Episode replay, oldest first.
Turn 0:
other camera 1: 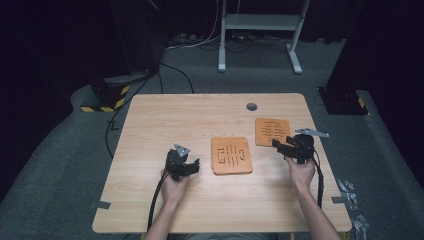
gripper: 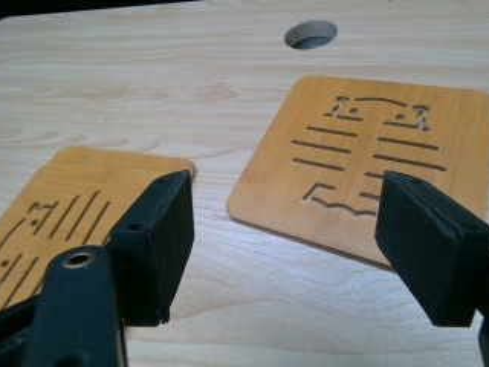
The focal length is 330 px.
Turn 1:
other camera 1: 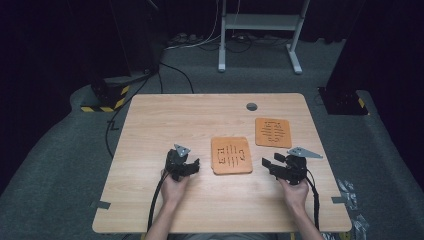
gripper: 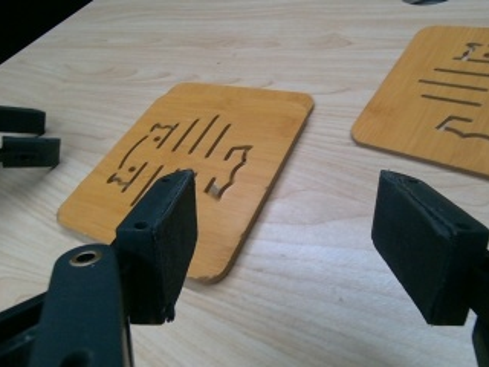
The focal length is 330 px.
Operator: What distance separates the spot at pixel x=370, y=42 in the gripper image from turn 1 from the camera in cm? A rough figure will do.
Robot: It's 27 centimetres away.
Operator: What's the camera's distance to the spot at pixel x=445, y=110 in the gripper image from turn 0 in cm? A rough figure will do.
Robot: It's 21 centimetres away.
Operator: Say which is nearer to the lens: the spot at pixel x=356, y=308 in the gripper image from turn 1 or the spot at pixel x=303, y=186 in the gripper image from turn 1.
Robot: The nearer one is the spot at pixel x=356, y=308 in the gripper image from turn 1.
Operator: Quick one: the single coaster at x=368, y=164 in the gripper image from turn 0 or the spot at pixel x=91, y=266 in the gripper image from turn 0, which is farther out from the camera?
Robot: The single coaster at x=368, y=164 in the gripper image from turn 0 is deeper.
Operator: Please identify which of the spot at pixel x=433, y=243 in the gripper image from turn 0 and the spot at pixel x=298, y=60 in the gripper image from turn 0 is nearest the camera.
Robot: It looks like the spot at pixel x=433, y=243 in the gripper image from turn 0 is nearer.
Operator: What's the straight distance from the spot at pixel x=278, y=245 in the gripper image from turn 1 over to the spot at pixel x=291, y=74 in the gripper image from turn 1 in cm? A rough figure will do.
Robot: Around 16 centimetres.
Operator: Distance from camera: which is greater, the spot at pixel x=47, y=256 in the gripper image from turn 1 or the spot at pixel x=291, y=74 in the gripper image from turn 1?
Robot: I'd go with the spot at pixel x=291, y=74 in the gripper image from turn 1.
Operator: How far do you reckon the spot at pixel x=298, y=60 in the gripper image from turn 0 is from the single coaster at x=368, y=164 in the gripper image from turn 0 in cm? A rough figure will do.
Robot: Around 13 centimetres.
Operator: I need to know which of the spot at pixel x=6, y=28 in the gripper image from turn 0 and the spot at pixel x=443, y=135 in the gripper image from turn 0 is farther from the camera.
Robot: The spot at pixel x=6, y=28 in the gripper image from turn 0, by depth.
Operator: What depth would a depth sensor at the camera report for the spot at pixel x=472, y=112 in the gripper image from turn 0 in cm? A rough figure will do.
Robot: 21 centimetres from the camera.
